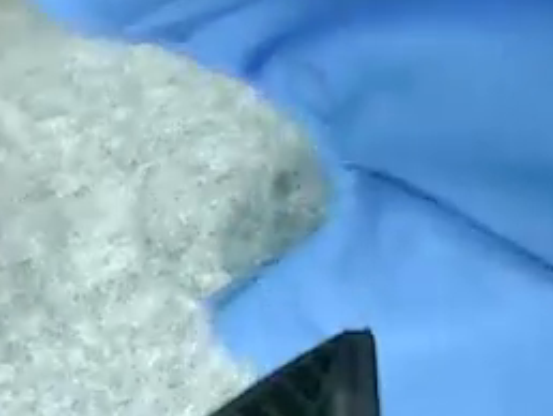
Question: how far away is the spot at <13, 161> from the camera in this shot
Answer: 19.0cm

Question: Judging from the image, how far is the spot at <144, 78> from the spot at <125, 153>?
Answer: 1.6cm

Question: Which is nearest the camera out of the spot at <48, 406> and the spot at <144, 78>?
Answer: The spot at <144, 78>

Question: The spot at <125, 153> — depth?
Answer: 18.7cm

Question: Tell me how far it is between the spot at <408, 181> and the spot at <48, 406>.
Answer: 9.3cm

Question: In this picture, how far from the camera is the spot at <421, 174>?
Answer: 18.3cm

